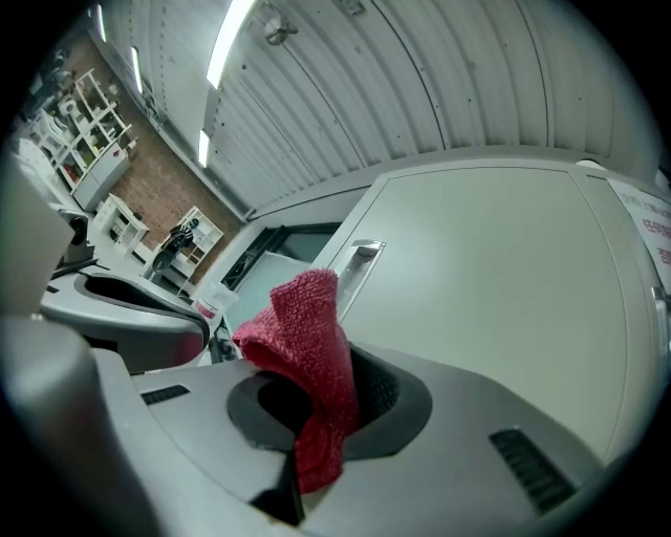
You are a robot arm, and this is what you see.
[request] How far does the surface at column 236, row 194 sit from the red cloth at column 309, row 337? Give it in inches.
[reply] About 195.1 in apart.
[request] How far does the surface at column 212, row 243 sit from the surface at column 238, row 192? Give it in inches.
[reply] About 60.1 in apart.
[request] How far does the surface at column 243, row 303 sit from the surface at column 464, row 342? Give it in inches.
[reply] About 98.2 in apart.
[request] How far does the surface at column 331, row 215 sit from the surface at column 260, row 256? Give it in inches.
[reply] About 66.9 in apart.
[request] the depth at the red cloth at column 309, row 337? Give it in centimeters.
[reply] The depth is 5.9 cm.
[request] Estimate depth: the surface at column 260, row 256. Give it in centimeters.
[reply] Approximately 278.8 cm.
